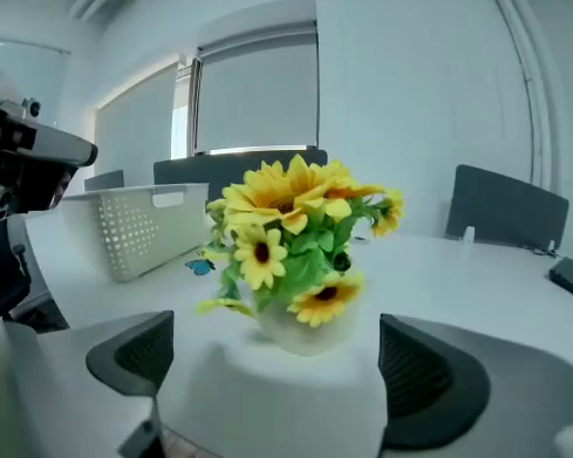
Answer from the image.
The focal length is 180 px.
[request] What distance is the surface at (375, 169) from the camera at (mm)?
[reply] The depth is 576 mm.
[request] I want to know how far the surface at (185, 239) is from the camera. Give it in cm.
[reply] It's roughly 33.1 cm from the lens.
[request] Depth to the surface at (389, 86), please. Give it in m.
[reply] Roughly 0.485 m.
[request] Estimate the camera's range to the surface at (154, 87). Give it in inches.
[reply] Looks like 31.7 in.
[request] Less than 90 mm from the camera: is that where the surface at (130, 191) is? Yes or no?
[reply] no
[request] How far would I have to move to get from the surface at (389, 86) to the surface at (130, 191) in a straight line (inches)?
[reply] It's about 31.7 in.
